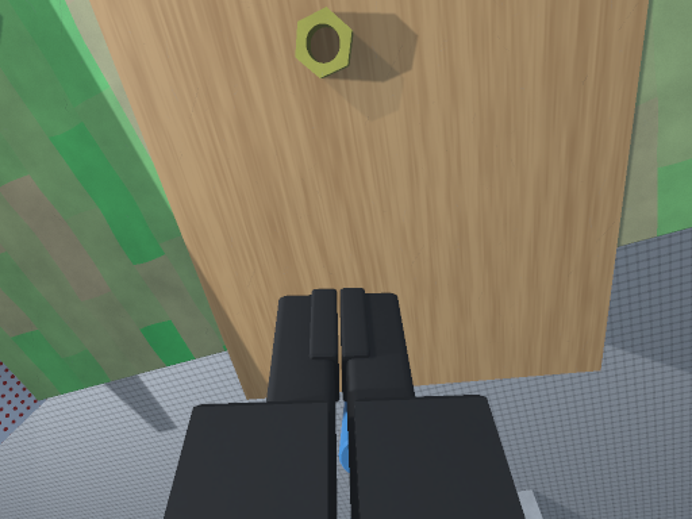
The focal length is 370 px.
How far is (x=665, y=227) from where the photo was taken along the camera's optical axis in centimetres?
32.5

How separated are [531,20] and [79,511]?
110.06 inches

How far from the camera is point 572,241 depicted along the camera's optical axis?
0.335 metres

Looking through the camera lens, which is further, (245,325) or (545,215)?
(245,325)

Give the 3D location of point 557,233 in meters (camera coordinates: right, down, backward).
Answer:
(0.189, -0.024, -0.333)

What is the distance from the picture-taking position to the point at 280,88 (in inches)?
11.76

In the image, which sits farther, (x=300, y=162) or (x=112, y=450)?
(x=112, y=450)

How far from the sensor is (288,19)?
0.278 metres

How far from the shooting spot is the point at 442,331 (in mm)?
387

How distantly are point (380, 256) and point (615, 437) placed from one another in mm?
1695

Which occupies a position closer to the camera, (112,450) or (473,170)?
(473,170)

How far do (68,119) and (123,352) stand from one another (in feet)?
0.838

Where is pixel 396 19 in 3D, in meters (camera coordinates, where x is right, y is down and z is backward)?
(0.037, -0.175, -0.273)

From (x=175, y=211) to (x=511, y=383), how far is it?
1414 millimetres

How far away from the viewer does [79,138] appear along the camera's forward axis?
1.083 ft

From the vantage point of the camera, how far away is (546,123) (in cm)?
29.5

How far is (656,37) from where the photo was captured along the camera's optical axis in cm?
26.7
